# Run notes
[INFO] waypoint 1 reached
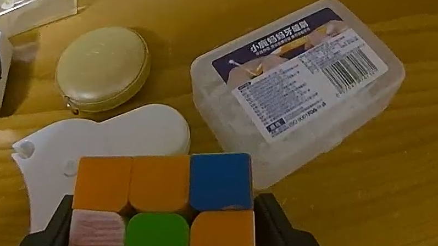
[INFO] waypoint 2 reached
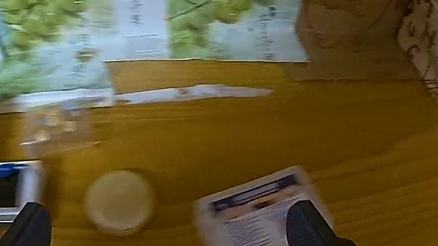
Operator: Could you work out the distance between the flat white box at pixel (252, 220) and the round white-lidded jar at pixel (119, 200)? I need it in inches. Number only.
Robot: 3.9
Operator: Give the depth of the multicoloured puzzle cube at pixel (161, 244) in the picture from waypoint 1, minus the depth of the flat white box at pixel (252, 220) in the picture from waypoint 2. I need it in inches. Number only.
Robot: -5.0
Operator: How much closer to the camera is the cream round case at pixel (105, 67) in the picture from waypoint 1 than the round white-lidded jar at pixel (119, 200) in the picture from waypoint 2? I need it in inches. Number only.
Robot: 2.9
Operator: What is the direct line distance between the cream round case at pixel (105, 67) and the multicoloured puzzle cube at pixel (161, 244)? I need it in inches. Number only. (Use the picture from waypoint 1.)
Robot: 4.4
